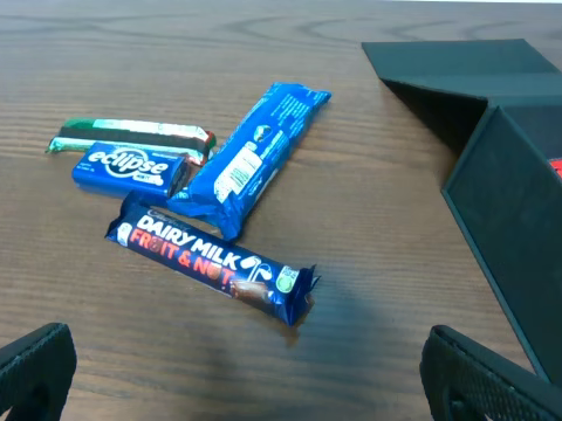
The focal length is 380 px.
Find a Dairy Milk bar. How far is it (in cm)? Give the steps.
Pixel: (207, 260)
Edges: (120, 210), (308, 300)
Apparent span = √((308 − 120)² + (300 − 210)²) = 208 px
Real span ≈ 13.8 cm
Depth = focal length × real span ÷ apparent span = 380 × 13.8 ÷ 208 = 25.2 cm
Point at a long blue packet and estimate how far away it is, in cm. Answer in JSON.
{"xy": [254, 158], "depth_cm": 26.1}
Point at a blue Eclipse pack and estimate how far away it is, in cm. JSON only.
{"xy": [131, 167], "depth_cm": 28.0}
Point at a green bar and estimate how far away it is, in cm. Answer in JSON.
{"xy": [131, 132], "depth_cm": 31.1}
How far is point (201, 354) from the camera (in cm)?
21.7
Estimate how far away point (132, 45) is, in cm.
44.9
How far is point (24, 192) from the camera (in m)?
0.297
